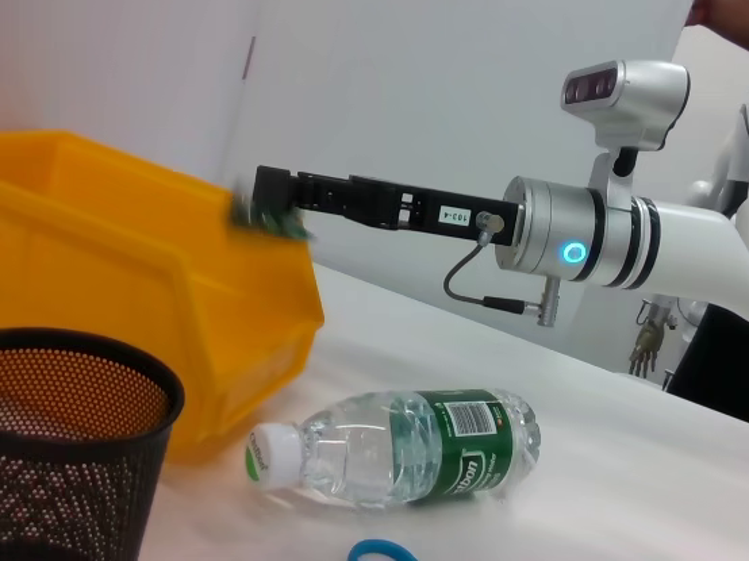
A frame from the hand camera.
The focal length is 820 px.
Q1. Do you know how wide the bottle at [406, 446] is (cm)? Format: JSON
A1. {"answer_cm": 6.2}

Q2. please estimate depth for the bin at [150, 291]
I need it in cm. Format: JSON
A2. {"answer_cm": 40.9}

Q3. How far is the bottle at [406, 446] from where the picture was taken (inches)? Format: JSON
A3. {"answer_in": 17.3}

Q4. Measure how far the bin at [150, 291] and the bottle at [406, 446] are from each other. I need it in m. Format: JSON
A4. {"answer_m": 0.155}

